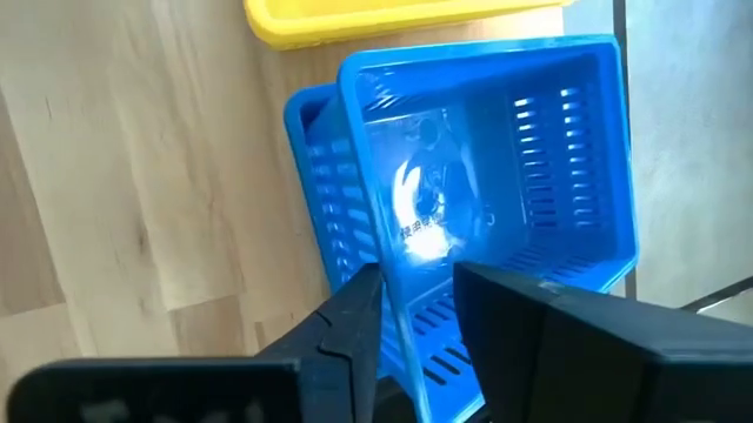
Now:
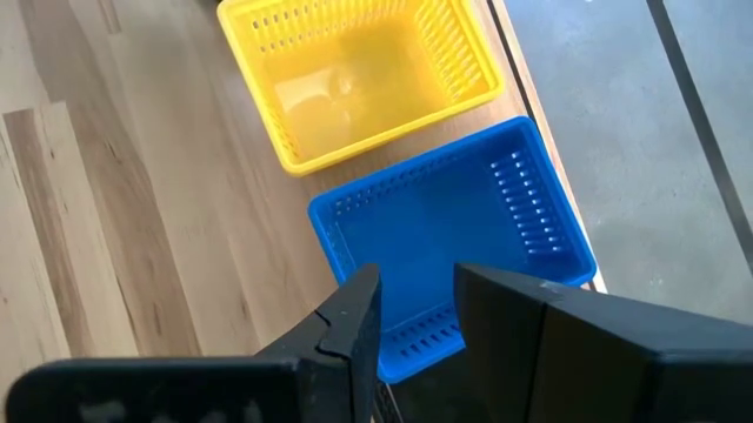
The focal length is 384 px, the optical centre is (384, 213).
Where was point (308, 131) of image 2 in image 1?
out of view
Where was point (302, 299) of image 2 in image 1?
[234, 239]
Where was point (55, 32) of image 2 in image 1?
out of view
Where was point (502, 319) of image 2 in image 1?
on the gripper
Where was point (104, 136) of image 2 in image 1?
out of view
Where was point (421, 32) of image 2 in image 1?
out of view
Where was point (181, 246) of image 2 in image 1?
[36, 129]
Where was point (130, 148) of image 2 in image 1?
out of view
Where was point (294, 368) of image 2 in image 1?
on the gripper
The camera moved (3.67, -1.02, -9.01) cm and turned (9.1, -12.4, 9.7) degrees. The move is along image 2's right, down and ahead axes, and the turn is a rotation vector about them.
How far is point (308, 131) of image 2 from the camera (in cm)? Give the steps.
Match in image 1: out of view, so can't triangulate
Depth ~ 33.2 cm
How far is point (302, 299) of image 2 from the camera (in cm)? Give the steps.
Match in image 1: (234, 239)
Lens distortion: small
Without the rotation = (234, 239) rotated by (-9.1, 12.4, -9.7) degrees = (332, 316)
Shift in x = 332 - 302 = 30 px
Pixels from centre = 332 - 384 = -52 px
Depth = (focal length * move right - pixels from centre * move ahead) / shift = (384 * 3.67 - (-52) * (-9.01)) / 30 = (1409.28 - 468.52) / 30 = 940.76 / 30 = 31.4 cm
